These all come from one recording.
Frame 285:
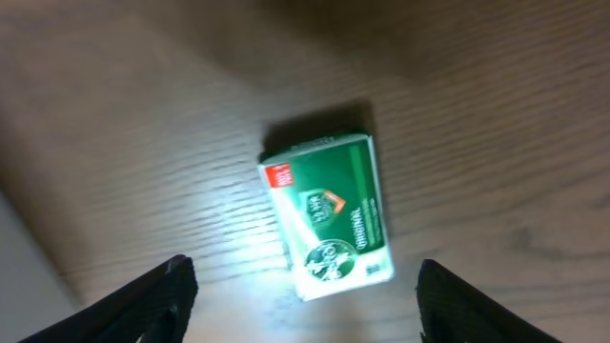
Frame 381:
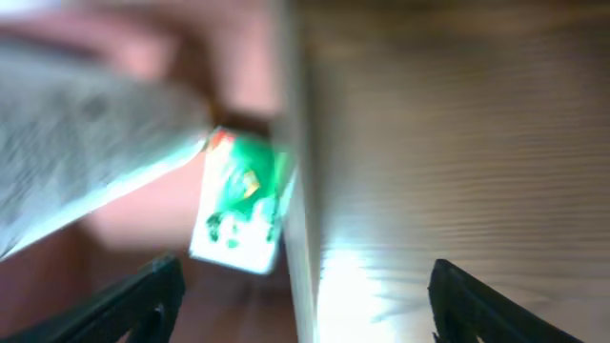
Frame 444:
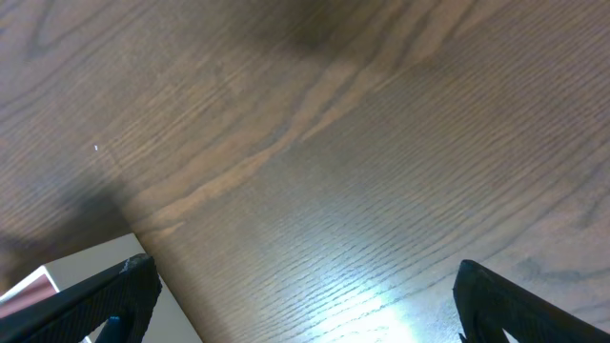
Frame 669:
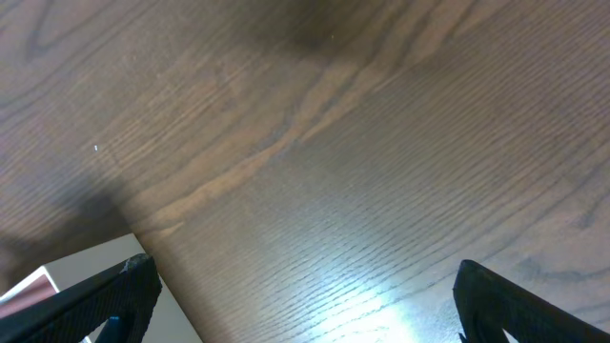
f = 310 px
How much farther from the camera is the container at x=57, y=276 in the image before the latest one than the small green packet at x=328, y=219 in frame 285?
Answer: 71 mm
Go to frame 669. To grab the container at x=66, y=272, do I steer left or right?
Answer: left
